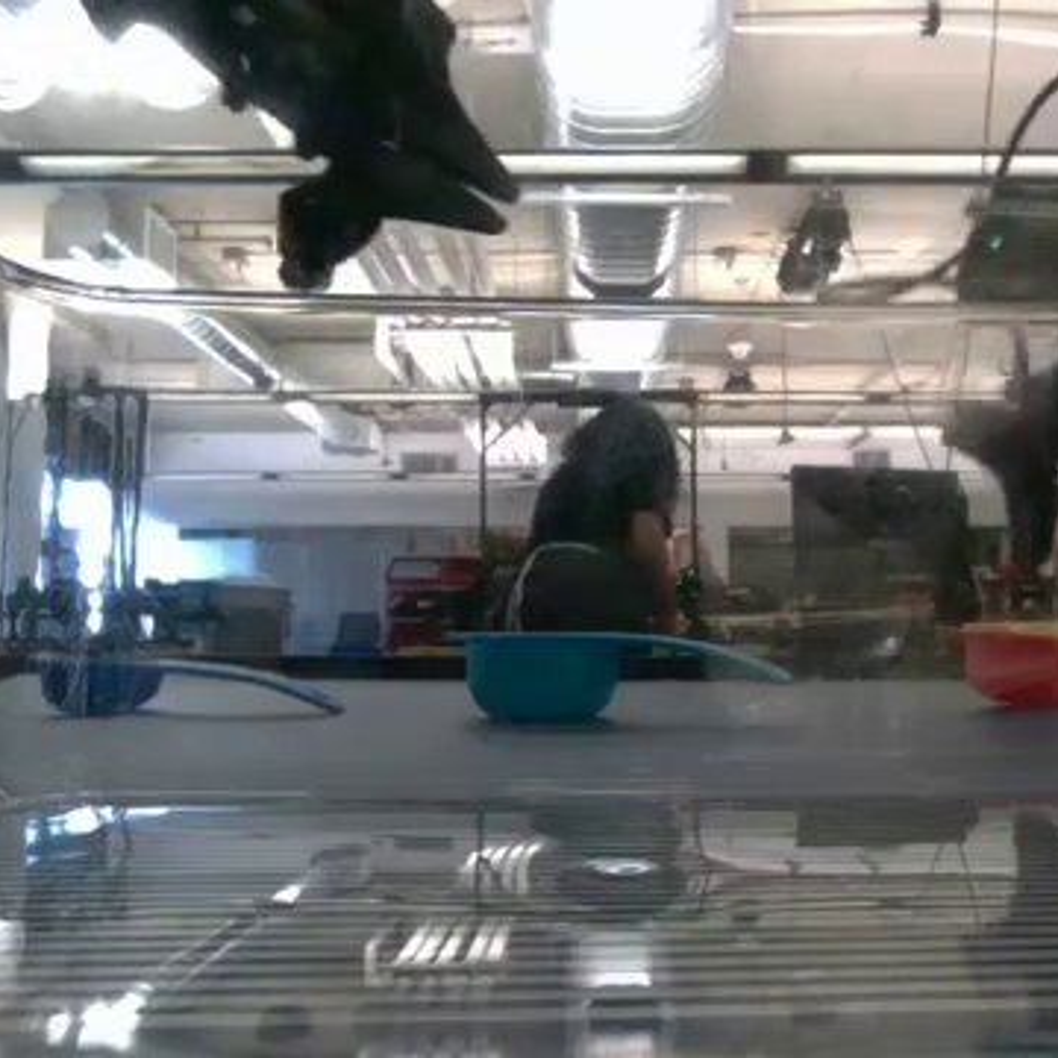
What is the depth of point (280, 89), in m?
0.450
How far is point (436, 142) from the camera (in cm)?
44.5
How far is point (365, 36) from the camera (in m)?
0.410
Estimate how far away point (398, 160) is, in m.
0.487
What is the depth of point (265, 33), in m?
0.440
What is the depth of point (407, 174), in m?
0.482
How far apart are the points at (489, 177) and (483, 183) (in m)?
0.004
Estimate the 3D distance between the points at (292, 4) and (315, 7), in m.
0.011
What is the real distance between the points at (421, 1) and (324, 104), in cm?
9.2
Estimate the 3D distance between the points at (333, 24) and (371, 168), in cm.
6.4
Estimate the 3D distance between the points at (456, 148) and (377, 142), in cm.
6.0
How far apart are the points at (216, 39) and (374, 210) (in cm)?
10.1
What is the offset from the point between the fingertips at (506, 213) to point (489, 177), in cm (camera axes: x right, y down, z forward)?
-0.7, -1.1, -1.7
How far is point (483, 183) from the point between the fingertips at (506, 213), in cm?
2.2
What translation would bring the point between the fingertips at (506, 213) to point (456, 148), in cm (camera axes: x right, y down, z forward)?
-2.1, -2.2, -2.5
